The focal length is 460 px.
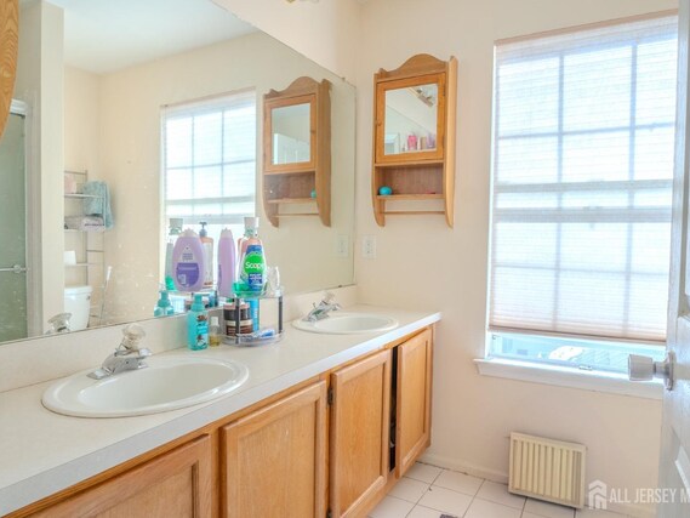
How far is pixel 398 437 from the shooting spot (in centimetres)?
204

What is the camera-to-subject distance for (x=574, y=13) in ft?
6.94

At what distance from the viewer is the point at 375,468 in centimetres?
185

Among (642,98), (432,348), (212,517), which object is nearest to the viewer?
(212,517)

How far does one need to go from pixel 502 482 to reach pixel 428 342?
776mm

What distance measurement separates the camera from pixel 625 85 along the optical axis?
81.0 inches

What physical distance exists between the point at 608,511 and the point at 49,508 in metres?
2.29

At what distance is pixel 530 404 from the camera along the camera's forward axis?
2.26 meters

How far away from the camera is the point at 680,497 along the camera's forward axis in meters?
0.67

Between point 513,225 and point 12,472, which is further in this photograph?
point 513,225

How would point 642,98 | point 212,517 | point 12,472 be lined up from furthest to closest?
1. point 642,98
2. point 212,517
3. point 12,472

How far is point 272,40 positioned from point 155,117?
30.9 inches

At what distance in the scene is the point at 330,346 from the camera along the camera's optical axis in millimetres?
1598

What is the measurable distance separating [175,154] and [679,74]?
4.53 ft

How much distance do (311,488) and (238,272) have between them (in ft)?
2.74

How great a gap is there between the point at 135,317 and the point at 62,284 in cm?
25

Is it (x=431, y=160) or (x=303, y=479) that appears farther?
(x=431, y=160)

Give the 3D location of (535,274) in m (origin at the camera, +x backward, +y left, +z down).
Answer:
(-2.24, -0.92, 0.08)

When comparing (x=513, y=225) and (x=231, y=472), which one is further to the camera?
(x=513, y=225)

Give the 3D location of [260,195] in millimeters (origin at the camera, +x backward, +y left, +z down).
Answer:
(-2025, 379, -281)

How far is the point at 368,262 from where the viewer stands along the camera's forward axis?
104 inches

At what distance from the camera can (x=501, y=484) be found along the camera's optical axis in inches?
90.4

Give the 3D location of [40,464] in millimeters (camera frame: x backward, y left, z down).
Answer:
(-726, 495, 333)
